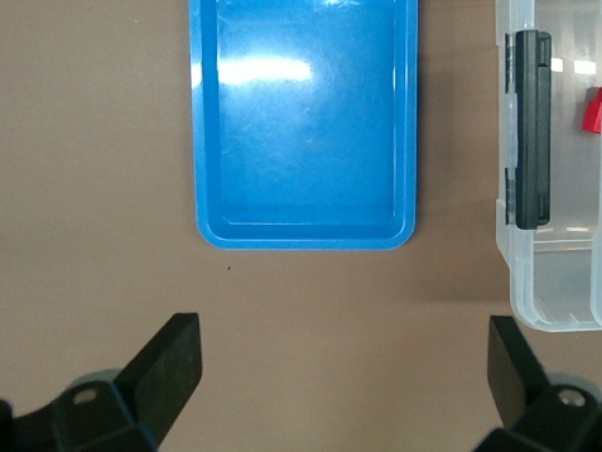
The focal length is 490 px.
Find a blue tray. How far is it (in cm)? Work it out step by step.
Location: (304, 49)
Endpoints: (192, 107), (415, 107)
Apparent size = 415 - 192 = 223 px
True size ≈ 26.3 cm
Distance from the camera = focal length · true size / apparent size = 490 · 26.3 / 223 = 57.8 cm
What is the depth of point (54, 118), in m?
0.60
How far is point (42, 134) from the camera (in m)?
0.60
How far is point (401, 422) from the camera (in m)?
0.66
